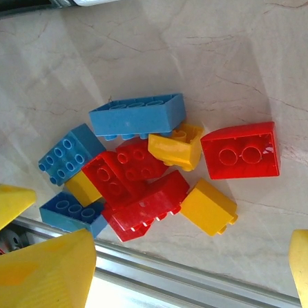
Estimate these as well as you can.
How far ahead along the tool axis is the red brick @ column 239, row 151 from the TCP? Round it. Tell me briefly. Around 9 cm forward.
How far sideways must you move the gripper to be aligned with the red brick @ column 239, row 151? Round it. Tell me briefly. 3 cm to the right, approximately.
